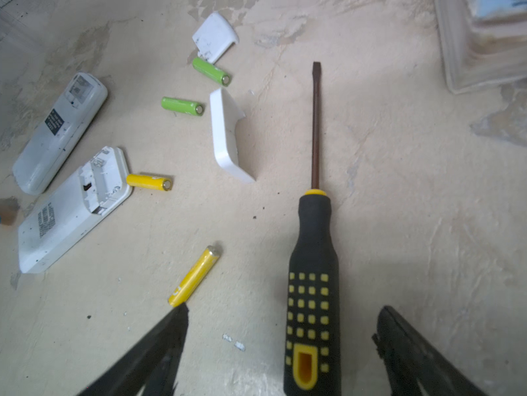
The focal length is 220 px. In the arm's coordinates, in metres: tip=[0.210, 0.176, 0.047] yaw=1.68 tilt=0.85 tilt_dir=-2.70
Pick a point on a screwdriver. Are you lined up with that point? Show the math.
Screwdriver: pixel (311, 355)
Going straight down, the gripper lands at: (289, 317)
Offset right in the image ~ 0.011 m
Offset up in the image ~ -0.013 m
Image right, in the arm's axes = (cos(yaw), sin(yaw)) = (cos(1.68), sin(1.68)) = (-0.109, 0.994)
Image up, in the arm's axes = (-sin(yaw), cos(yaw)) = (-0.994, -0.109)
Move = offset right * image right + offset up * image up = 0.011 * (-0.109, 0.994) + (-0.013) * (-0.994, -0.109) = (0.012, 0.012) m
Goal = tip + move = (0.210, 0.176) + (0.012, 0.012) = (0.222, 0.188) m
Length of the move = sqrt(0.012**2 + 0.012**2) = 0.017 m
Lined up (within 0.02 m)? 0.017 < 0.02, so yes
